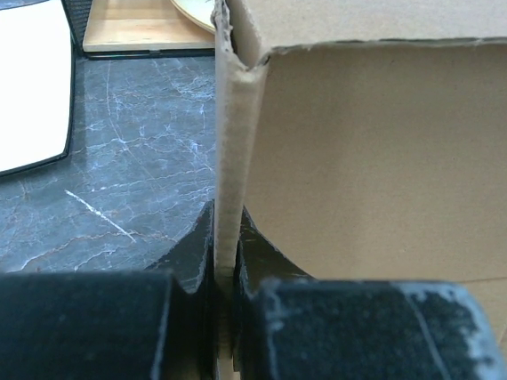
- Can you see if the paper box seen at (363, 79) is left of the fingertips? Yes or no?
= no
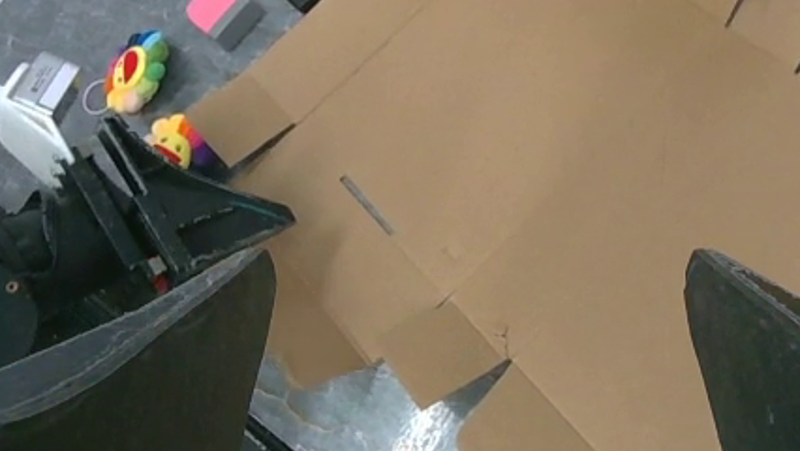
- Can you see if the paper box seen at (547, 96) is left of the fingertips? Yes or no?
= no
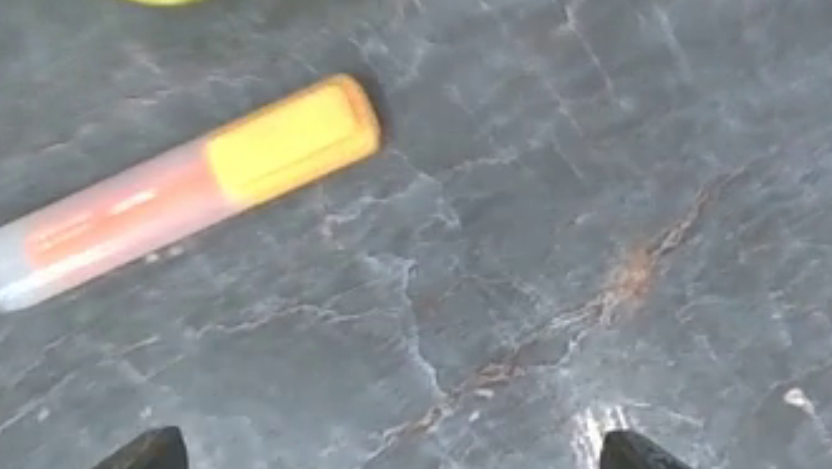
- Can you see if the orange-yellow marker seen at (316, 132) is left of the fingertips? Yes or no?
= yes
